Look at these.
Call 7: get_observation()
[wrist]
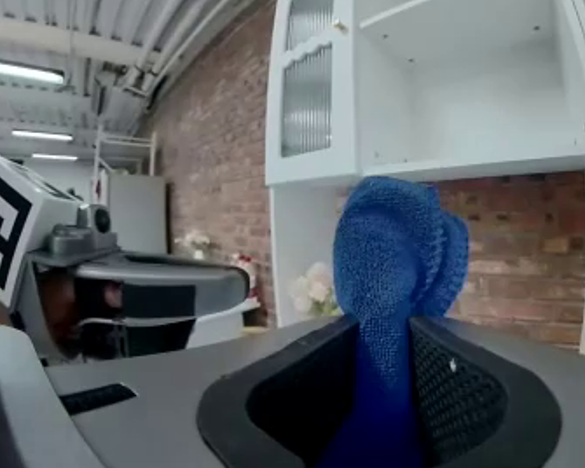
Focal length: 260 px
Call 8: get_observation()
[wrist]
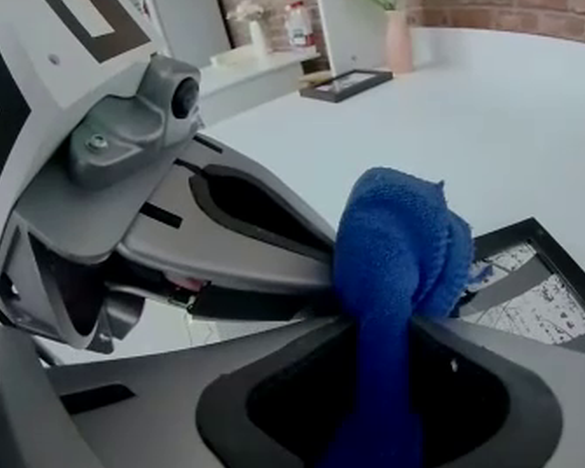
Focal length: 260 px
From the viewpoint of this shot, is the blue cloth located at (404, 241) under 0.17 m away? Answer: Yes
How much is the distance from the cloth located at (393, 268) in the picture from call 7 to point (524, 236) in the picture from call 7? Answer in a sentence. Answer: The segment joining the cloth located at (393, 268) in the picture from call 7 and point (524, 236) in the picture from call 7 has a length of 0.608 m.
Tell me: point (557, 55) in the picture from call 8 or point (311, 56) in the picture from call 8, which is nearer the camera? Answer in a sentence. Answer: Comparing how far point (557, 55) in the picture from call 8 and point (311, 56) in the picture from call 8 are from the camera, the nearer is point (557, 55) in the picture from call 8.
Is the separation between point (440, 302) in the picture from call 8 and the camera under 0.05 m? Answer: No
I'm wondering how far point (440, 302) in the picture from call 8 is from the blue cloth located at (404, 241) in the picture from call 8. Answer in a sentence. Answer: The vector from the blue cloth located at (404, 241) in the picture from call 8 to point (440, 302) in the picture from call 8 has a length of 0.032 m.
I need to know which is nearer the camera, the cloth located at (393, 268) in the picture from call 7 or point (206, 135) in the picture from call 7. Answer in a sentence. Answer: Comparing the cloth located at (393, 268) in the picture from call 7 with point (206, 135) in the picture from call 7, the nearer to the camera is the cloth located at (393, 268) in the picture from call 7.
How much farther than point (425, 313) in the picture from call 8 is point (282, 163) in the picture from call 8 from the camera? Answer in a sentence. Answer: Taking point (425, 313) in the picture from call 8 as the reference, point (282, 163) in the picture from call 8 is farther away by 0.203 m.
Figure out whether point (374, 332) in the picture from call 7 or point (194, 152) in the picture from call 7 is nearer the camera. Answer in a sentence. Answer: Of point (194, 152) in the picture from call 7 and point (374, 332) in the picture from call 7, the one in front from the camera's view is point (374, 332) in the picture from call 7.
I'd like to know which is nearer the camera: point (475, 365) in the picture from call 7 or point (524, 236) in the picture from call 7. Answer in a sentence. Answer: The nearer to the camera, of point (475, 365) in the picture from call 7 and point (524, 236) in the picture from call 7, is point (475, 365) in the picture from call 7.
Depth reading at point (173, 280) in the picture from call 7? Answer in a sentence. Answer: Along the camera's viewing axis, point (173, 280) in the picture from call 7 is 0.161 m out.
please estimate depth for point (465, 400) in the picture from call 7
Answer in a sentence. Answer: The z-distance from the camera to point (465, 400) in the picture from call 7 is 0.064 m.
